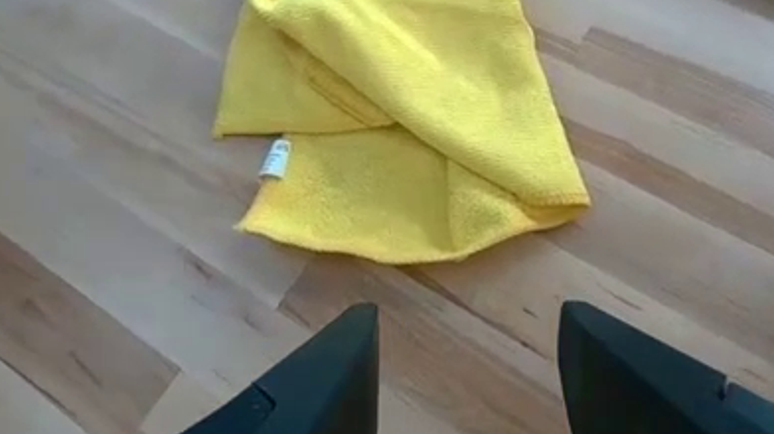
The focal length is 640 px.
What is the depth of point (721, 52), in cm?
31.5
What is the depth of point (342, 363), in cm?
8.0
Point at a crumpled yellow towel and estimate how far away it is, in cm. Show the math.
Pixel: (395, 62)
Opposite edges: (218, 106), (526, 20)
Size in pixels = √((526 - 218)² + (106 - 20)²) = 320 px
Physical size ≈ 15.9 cm
Distance from the camera = focal length × physical size / size in pixels = 640 × 15.9 / 320 = 31.8 cm
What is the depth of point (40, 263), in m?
0.308
